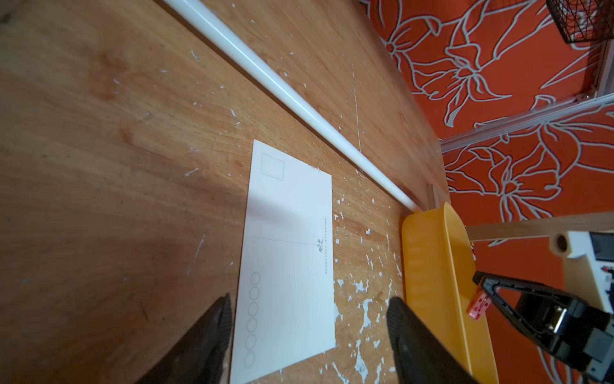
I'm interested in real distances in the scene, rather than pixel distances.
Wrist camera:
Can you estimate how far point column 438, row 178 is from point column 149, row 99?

About 68.2 cm

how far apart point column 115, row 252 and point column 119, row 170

About 3.5 cm

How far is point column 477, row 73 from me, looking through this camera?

About 58.3 cm

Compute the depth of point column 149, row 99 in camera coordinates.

About 11.6 cm

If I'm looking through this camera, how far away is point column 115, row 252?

About 9.3 cm

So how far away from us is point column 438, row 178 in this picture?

About 62.2 cm

